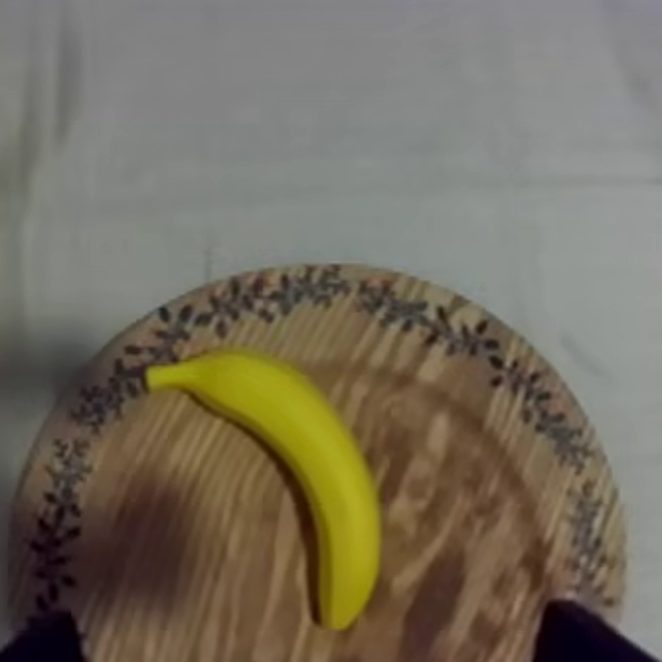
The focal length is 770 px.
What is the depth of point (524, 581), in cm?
40.4
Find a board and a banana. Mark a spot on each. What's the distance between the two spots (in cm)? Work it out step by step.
Board: at (479, 595), depth ~ 40.2 cm
Banana: at (301, 465), depth ~ 38.7 cm
Difference in the image plane ~ 12.4 cm
Depth difference = 40.2 - 38.7 = 1.5 cm
Distance = sqrt(difference in the image plane**2 + depth difference**2) = sqrt(12.4**2 + 1.5**2) = 12.5 cm
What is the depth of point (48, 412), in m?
0.393
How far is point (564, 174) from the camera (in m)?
0.450
